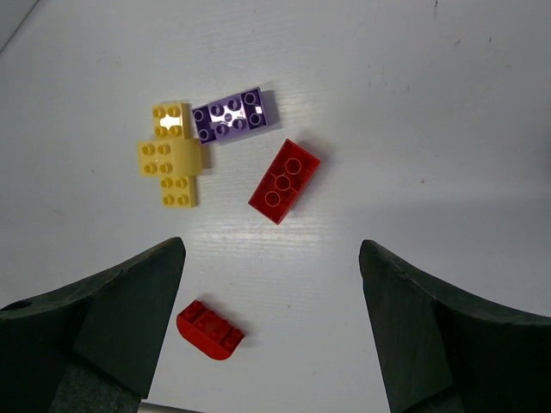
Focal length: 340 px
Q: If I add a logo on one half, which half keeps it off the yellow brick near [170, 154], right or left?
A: right
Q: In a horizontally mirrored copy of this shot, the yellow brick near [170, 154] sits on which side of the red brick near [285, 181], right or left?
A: right
